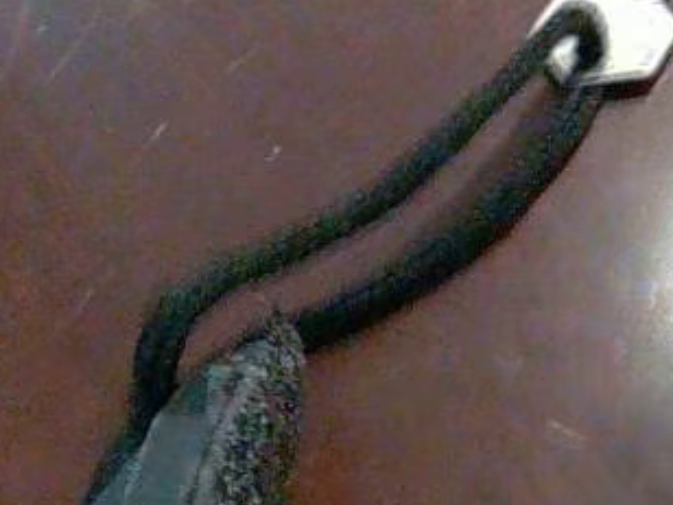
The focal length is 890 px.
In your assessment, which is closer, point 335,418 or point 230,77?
point 335,418

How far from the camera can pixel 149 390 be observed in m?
0.118

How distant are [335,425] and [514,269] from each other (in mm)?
32

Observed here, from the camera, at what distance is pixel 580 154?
5.08 inches

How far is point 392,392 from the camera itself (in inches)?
4.59

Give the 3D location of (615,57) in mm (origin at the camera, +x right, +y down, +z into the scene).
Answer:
(42, -29, 132)

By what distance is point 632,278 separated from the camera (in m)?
0.118

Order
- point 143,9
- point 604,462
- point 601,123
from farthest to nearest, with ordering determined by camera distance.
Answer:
1. point 143,9
2. point 601,123
3. point 604,462

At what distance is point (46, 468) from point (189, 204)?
0.041 m

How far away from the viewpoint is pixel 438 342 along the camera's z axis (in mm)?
119

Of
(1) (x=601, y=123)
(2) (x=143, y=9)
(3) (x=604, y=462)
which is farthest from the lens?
(2) (x=143, y=9)

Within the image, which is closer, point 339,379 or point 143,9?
point 339,379

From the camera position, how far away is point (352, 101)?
14.0 cm

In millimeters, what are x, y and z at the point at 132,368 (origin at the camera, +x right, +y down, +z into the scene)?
(-27, 16, 123)

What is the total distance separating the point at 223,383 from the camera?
92 mm

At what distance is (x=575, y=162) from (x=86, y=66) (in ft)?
0.272

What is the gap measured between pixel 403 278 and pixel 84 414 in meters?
0.046

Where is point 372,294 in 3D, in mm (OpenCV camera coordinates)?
(5, 6, 122)

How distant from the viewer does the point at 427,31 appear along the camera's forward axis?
0.146 metres

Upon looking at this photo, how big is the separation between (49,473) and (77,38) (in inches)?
3.02

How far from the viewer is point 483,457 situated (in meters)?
0.110

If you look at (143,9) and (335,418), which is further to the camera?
(143,9)
